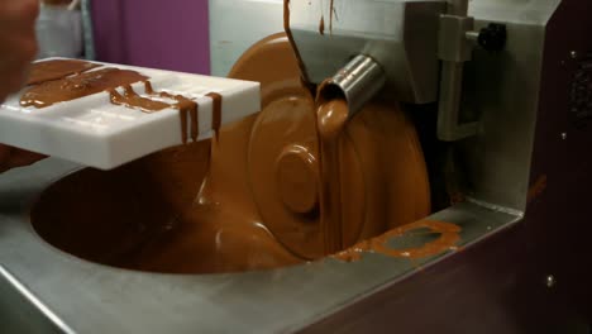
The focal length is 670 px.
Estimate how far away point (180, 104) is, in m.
0.76
